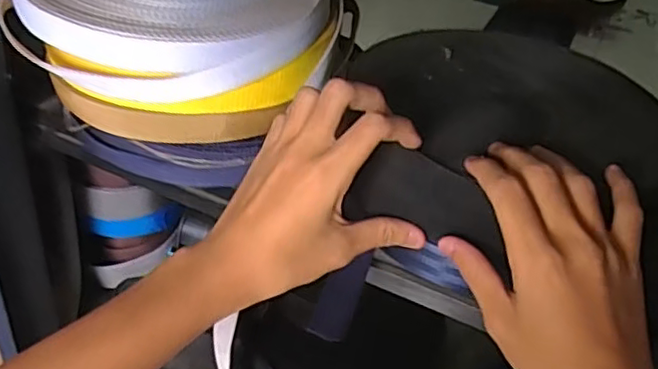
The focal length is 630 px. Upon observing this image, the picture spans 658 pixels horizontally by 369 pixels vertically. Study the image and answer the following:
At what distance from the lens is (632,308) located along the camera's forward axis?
315mm

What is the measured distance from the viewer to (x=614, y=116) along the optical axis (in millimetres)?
433

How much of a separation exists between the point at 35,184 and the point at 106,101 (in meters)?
0.16

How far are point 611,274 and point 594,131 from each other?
0.13 meters

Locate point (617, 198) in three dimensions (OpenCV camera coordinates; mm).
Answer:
(160, 8, 354)

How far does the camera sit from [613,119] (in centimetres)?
43.0

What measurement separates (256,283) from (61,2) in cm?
24.4

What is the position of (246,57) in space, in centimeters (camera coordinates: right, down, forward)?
(-5.6, -8.7, 43.0)

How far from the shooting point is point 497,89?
45.6 centimetres

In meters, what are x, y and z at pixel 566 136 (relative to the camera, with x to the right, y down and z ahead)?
(0.154, -0.031, 0.414)

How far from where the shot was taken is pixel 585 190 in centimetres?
34.0

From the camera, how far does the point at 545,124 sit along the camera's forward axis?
0.42 metres

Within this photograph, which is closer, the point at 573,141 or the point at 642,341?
the point at 642,341

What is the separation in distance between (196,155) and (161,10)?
0.11 metres

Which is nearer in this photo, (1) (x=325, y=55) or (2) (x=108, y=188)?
(1) (x=325, y=55)

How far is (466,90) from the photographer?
17.71 inches

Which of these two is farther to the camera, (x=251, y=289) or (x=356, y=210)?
(x=356, y=210)

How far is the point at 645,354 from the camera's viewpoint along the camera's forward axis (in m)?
0.31

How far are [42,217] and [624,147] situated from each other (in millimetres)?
500

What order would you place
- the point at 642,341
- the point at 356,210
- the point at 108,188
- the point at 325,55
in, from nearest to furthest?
the point at 642,341 → the point at 356,210 → the point at 325,55 → the point at 108,188

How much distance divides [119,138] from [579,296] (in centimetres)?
34.4

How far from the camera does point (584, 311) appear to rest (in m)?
0.30

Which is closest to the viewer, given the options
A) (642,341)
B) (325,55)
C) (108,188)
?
(642,341)
